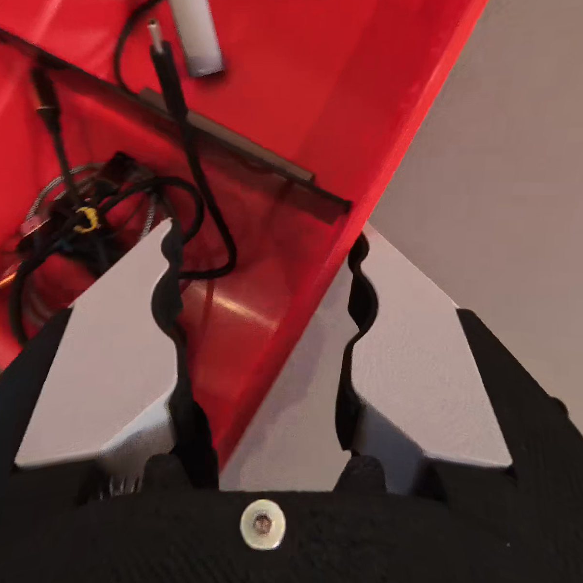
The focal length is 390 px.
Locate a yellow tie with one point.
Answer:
(84, 218)

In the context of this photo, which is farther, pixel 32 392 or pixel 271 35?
pixel 271 35

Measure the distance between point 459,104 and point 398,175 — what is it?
0.051 meters

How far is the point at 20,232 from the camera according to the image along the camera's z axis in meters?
0.240

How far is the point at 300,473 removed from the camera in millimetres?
227

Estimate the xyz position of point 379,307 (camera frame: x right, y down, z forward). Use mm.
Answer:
(20, 3, 94)

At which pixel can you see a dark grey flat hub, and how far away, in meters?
(229,143), 0.187 meters

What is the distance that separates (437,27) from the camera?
0.203 meters

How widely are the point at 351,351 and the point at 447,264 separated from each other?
0.497 feet

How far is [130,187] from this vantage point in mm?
209

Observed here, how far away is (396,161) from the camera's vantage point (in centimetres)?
11.9

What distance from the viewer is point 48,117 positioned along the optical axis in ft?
0.638

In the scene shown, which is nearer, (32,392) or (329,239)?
(32,392)

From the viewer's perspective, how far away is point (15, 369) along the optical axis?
2.96 inches

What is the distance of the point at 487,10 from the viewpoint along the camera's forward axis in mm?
209

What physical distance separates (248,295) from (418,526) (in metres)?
0.177

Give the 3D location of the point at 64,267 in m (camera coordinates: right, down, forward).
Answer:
(-0.144, -0.016, 0.237)
